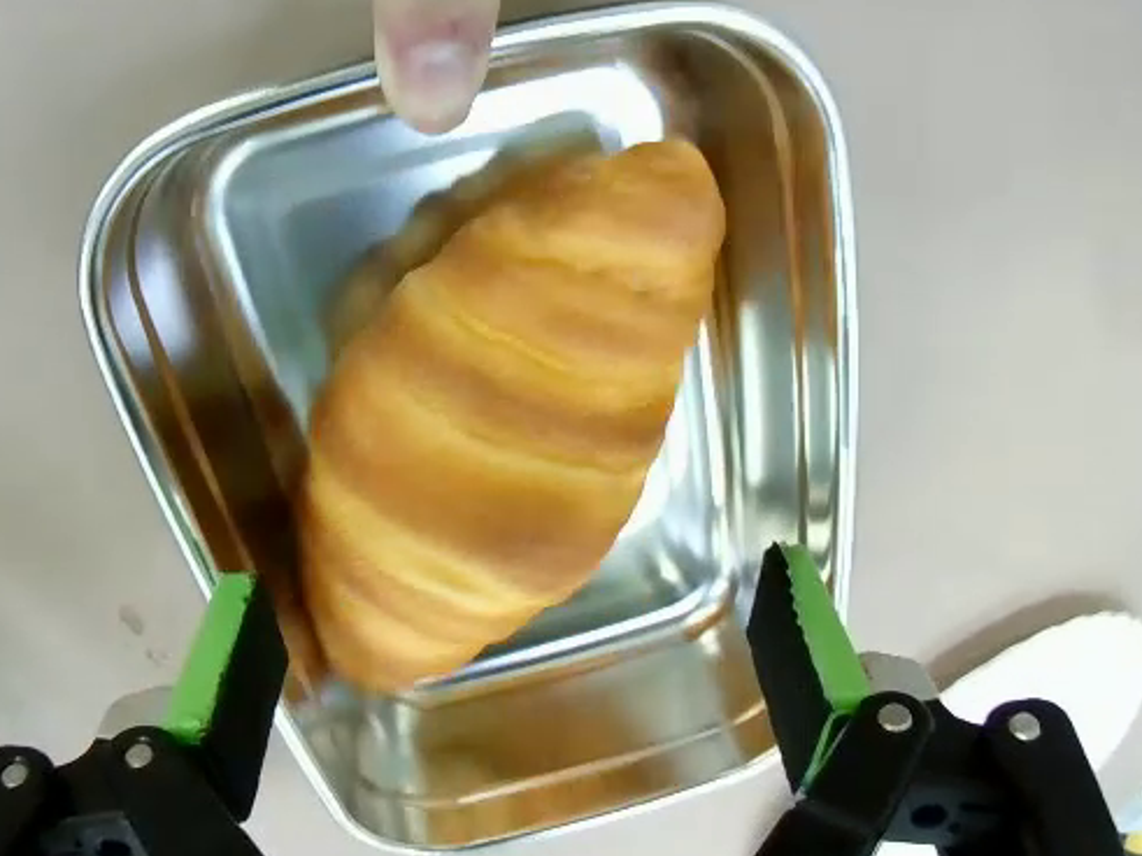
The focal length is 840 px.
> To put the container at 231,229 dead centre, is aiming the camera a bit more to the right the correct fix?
no
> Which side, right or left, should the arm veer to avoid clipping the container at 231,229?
right
